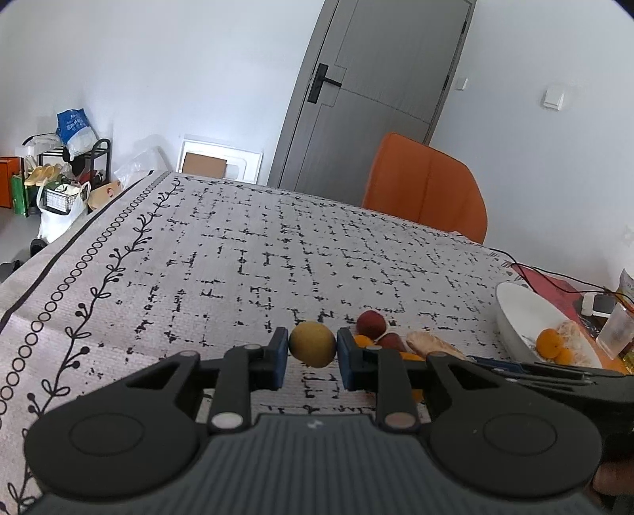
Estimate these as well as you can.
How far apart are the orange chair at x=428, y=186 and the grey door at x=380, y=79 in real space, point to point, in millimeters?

1019 millimeters

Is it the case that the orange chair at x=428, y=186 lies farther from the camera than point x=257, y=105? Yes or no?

no

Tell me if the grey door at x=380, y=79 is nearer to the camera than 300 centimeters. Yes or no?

yes

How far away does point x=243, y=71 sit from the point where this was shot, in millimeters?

1304 millimeters

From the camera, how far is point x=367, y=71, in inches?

54.6 inches

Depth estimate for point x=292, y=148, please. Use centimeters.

158.7 centimeters

